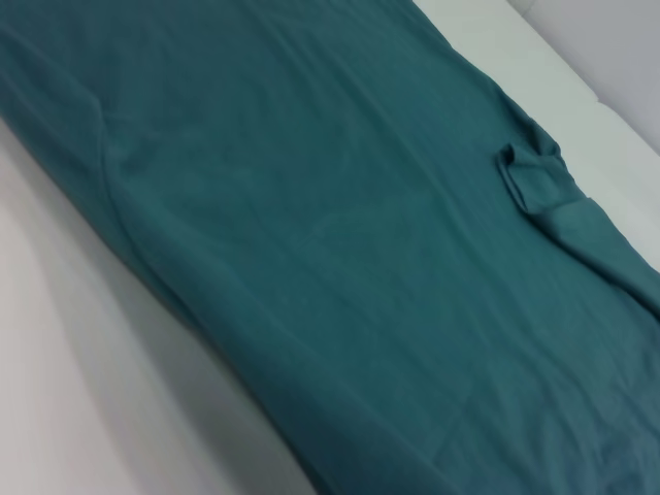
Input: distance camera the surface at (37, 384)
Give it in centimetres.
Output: I'd estimate 21.0 centimetres.
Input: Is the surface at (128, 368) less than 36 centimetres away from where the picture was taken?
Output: Yes
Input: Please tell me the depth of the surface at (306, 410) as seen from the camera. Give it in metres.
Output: Looks like 0.244 metres.
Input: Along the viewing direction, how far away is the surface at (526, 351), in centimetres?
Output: Estimated at 36.0 centimetres.
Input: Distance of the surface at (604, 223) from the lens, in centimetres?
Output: Depth: 51.0 centimetres.
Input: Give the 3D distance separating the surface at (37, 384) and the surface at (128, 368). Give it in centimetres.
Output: Estimated: 3.2 centimetres.
